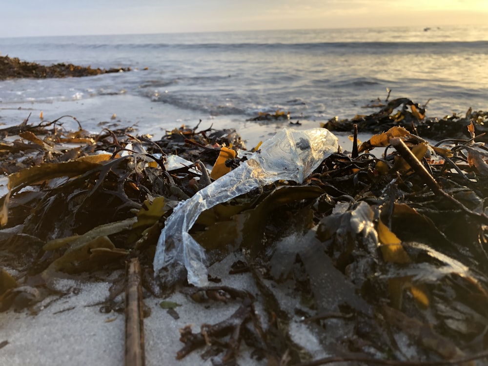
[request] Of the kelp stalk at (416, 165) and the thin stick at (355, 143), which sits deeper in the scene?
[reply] the thin stick
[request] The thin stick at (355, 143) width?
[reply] approx. 0.009 m
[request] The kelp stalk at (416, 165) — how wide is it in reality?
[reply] approx. 0.013 m
